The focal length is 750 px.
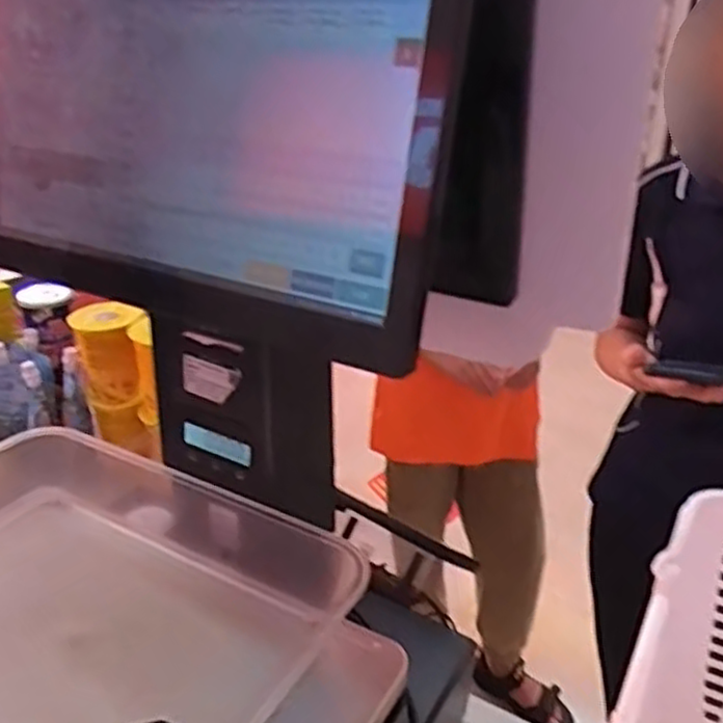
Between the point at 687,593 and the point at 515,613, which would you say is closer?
the point at 687,593

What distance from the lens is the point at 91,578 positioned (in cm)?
57.5

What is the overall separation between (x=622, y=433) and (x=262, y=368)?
0.650 meters

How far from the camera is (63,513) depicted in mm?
628

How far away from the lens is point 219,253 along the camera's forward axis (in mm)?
461

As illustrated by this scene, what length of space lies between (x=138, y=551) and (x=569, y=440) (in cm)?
140.3

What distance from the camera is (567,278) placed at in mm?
532

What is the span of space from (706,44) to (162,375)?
0.645 m

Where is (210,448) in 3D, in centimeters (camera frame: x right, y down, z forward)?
(-12.1, 6.9, 59.2)

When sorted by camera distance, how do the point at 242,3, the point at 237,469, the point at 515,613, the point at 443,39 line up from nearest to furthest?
the point at 443,39 → the point at 242,3 → the point at 237,469 → the point at 515,613

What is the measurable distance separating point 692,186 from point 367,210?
60.7 cm

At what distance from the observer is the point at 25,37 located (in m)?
0.473

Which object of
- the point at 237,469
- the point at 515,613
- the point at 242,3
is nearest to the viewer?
the point at 242,3

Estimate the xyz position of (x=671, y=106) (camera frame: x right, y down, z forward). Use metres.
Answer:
(0.334, -0.276, 0.824)

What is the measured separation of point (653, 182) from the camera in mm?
870

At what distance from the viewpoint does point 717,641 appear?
654 millimetres

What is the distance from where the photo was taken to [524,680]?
1.489 m

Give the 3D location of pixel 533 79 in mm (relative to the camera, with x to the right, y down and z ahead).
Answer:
(106, -175, 466)

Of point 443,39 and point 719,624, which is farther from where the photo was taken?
point 719,624

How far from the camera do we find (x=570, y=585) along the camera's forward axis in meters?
1.760

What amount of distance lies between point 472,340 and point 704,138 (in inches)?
19.08

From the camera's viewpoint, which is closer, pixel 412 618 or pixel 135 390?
pixel 412 618

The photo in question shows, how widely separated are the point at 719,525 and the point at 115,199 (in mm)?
527
